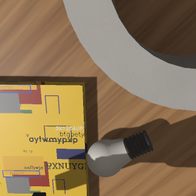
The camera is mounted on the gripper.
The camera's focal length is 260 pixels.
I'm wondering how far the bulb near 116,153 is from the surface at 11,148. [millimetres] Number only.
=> 65
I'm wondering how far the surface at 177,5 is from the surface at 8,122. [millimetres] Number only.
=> 117
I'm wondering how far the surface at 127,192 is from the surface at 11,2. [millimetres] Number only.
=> 137
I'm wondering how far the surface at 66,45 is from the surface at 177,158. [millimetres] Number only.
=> 99
